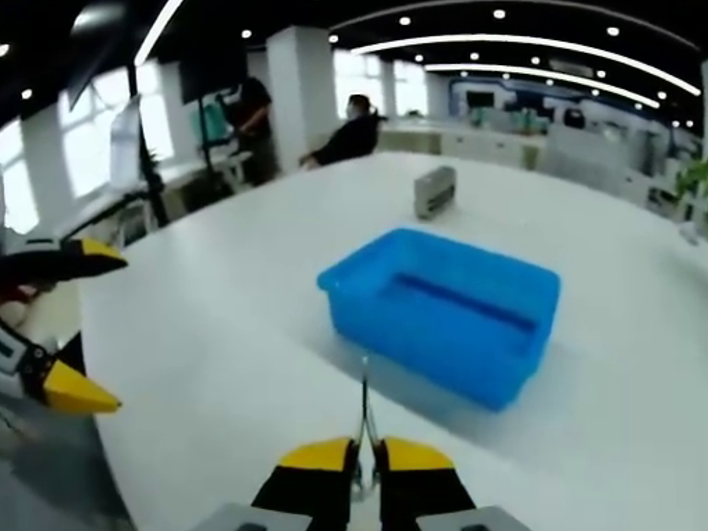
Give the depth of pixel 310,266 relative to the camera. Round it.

~36 cm.

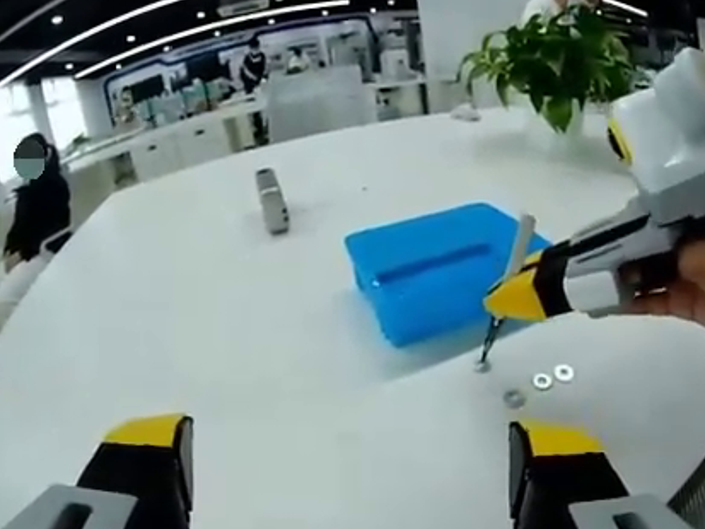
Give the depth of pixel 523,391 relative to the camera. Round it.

~24 cm.

